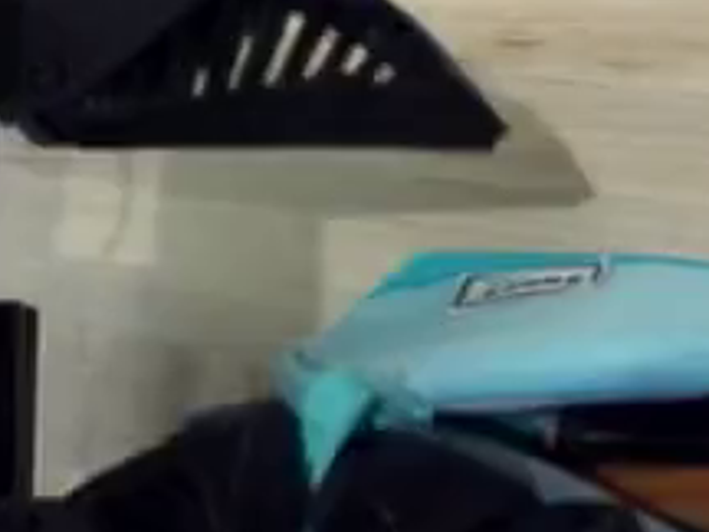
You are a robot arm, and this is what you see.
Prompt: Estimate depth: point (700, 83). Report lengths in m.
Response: 0.318 meters

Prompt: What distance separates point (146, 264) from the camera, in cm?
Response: 36.2 centimeters

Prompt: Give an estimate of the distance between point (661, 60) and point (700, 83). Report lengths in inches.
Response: 0.5 inches

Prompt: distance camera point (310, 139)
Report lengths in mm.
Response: 248 millimeters

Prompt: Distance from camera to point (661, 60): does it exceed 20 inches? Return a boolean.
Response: false

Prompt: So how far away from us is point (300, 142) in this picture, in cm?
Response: 24.8 centimeters

